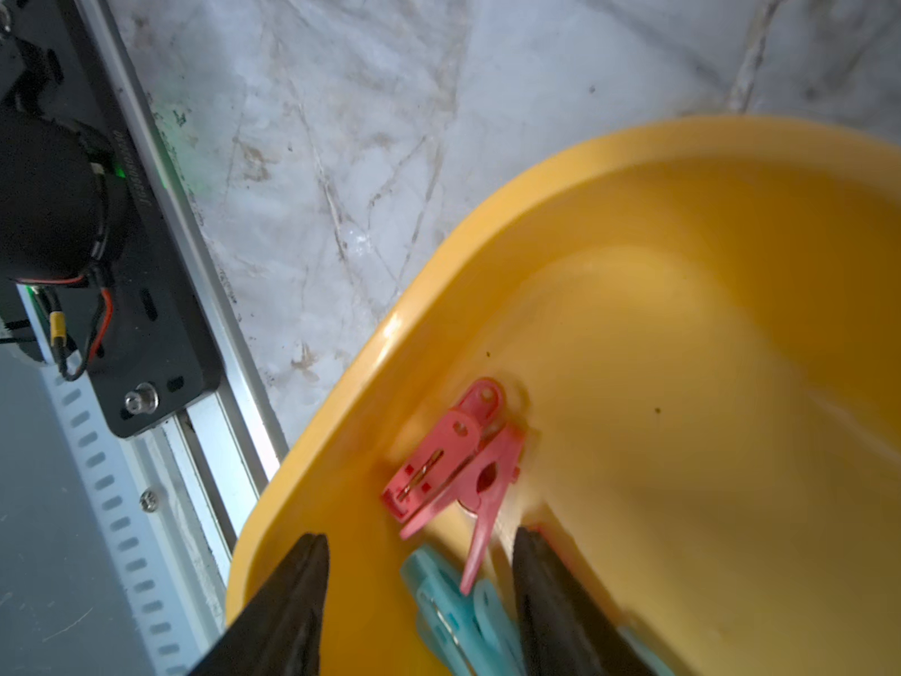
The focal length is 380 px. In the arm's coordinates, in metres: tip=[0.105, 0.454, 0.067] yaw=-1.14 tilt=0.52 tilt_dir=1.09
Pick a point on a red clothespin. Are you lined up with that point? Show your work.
Red clothespin: pixel (450, 444)
Where the gripper would land: (456, 496)
Offset right in the picture ≈ -0.003 m
Offset up in the picture ≈ 0.016 m
Picture right, in the arm's axes = (cos(yaw), sin(yaw)) = (cos(-1.14), sin(-1.14)) = (0.418, -0.909)
Picture up, in the arm's axes = (-sin(yaw), cos(yaw)) = (0.909, 0.418)
Move = offset right · picture right + offset up · picture up = -0.003 · (0.418, -0.909) + 0.016 · (0.909, 0.418) = (0.013, 0.009) m
New position = tip + move = (0.105, 0.454) + (0.013, 0.009) = (0.118, 0.463) m
Length of the move = √(0.013² + 0.009²) = 0.016 m
Lined up (within 0.02 m)? 0.016 < 0.02, so yes
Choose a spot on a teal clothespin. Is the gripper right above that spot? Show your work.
Teal clothespin: pixel (469, 632)
Where the gripper would land: (456, 496)
Offset right in the picture ≈ 0.005 m
Offset up in the picture ≈ -0.041 m
Picture right, in the arm's axes = (cos(yaw), sin(yaw)) = (cos(-1.14), sin(-1.14)) = (0.418, -0.909)
Picture up, in the arm's axes = (-sin(yaw), cos(yaw)) = (0.909, 0.418)
Move = offset right · picture right + offset up · picture up = 0.005 · (0.418, -0.909) + (-0.041) · (0.909, 0.418) = (-0.035, -0.022) m
New position = tip + move = (0.105, 0.454) + (-0.035, -0.022) = (0.070, 0.432) m
Length of the move = √((-0.035)² + (-0.022)²) = 0.041 m
Lined up (within 0.02 m)? 0.041 ≥ 0.02, so no
